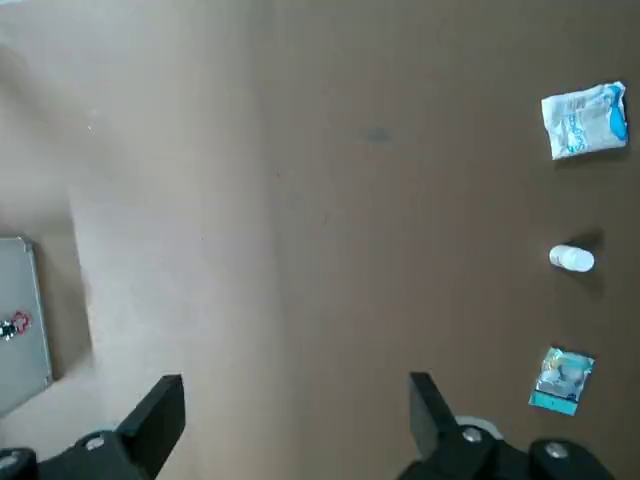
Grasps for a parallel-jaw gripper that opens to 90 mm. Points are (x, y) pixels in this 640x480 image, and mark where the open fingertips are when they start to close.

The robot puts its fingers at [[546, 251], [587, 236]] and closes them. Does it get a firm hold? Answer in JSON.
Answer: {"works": false, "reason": "slips"}

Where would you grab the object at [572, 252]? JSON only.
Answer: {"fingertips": [[564, 274], [575, 240]]}

